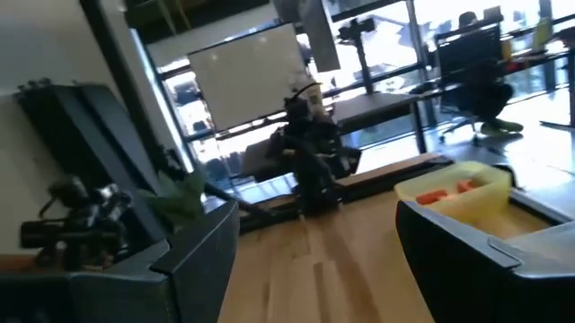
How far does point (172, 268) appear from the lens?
0.196 ft

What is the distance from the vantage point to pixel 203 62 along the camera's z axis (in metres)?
3.195

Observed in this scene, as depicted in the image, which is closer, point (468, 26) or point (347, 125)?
point (347, 125)

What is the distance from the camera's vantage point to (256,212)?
79.6cm

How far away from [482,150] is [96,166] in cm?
367.8

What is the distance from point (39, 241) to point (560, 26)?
363.4cm

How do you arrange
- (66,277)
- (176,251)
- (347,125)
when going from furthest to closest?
(347,125) > (176,251) > (66,277)

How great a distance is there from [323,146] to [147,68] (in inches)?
136.29

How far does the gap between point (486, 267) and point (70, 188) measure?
2.849 ft

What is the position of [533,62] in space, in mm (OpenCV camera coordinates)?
(1868, -779, 2231)

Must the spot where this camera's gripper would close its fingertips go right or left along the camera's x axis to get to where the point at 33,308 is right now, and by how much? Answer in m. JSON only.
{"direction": "left", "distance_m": 0.043}

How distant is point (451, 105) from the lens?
2748 millimetres

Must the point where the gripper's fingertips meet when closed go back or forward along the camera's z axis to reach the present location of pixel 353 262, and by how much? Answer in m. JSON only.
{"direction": "forward", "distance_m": 0.447}

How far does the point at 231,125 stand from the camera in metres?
3.325

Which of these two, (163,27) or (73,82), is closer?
(73,82)

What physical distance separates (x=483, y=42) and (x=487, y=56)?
10.5cm

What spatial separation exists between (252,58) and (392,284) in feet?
9.782

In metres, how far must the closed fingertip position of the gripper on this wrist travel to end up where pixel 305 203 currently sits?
0.690

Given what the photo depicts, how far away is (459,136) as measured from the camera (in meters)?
3.278

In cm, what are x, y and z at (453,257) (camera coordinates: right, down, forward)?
(4.1, 2.4, 7.4)

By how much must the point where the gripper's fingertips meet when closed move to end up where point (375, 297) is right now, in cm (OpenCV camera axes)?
(12.3, 19.6, 35.1)

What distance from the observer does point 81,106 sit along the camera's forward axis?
2.666 metres

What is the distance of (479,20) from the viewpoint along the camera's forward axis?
2290 millimetres

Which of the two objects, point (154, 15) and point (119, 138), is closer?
point (119, 138)

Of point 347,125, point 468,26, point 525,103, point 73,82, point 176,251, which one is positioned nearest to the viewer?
point 176,251

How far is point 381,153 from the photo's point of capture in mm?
2870

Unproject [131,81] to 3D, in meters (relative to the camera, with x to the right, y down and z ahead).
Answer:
(-0.413, -0.210, 0.745)
